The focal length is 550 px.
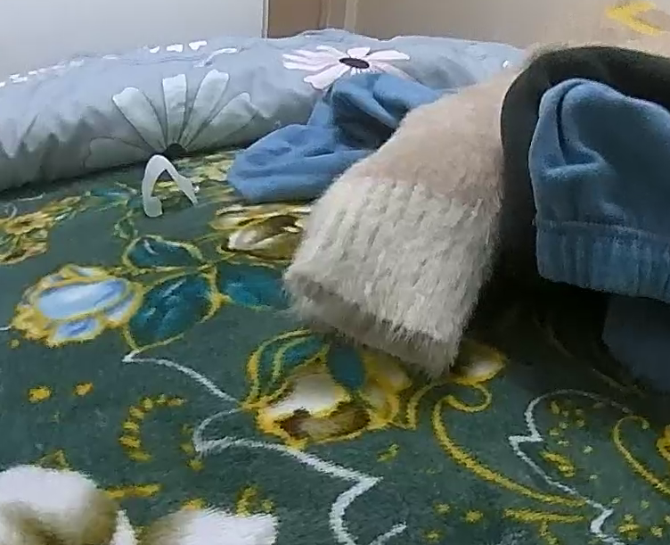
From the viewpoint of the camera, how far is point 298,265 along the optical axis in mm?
192

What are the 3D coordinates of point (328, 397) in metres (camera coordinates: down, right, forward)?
(0.044, -0.002, 0.194)

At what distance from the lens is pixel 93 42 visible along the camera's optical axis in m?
1.375

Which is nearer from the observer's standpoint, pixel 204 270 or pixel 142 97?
pixel 204 270

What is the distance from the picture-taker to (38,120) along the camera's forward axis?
0.407m

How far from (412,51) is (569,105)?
1.376ft

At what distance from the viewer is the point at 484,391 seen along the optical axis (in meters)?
0.198

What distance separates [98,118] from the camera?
0.424 metres

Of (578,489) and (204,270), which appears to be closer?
(578,489)

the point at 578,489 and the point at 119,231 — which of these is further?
the point at 119,231

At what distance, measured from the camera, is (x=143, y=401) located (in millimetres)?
191

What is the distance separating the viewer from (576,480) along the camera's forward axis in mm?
158

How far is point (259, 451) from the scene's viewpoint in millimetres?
170

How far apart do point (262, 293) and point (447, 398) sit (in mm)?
105

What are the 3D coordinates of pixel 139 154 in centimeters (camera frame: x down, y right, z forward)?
(-10.6, -16.4, 44.5)

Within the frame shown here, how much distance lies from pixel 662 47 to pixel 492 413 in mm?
275

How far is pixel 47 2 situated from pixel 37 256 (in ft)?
4.473
